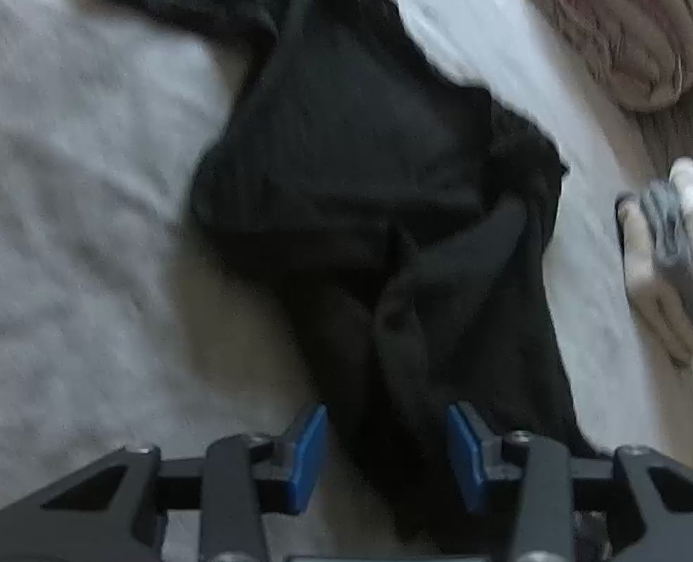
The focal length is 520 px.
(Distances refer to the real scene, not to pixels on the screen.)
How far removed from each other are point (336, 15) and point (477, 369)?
22.8 cm

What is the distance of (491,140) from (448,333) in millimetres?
181

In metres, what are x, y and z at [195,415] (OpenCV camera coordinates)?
(-0.047, 0.041, 0.154)

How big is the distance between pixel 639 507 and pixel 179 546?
0.392ft

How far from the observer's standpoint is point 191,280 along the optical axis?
0.564 ft

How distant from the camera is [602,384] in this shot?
0.38 metres

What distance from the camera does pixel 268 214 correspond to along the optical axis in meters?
0.19

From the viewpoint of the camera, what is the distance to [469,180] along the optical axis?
0.34 m

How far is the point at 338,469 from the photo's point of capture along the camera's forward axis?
183mm

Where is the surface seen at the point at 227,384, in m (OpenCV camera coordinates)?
(-0.039, 0.034, 0.167)

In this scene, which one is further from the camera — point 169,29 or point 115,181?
point 169,29

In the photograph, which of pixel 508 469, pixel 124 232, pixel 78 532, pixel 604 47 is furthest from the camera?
pixel 604 47

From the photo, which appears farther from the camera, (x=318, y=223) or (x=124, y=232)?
(x=318, y=223)

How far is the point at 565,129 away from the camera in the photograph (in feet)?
1.88

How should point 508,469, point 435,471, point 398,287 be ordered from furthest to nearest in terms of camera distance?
point 398,287 > point 435,471 > point 508,469

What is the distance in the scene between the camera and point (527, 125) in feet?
1.19

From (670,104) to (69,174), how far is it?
4.047ft

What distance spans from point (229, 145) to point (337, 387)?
0.325ft

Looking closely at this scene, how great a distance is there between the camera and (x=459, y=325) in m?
0.23

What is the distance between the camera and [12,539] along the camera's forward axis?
0.06m

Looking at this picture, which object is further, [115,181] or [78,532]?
[115,181]

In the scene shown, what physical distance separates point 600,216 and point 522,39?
0.27 m

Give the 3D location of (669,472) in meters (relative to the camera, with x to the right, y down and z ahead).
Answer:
(0.059, 0.035, 0.078)
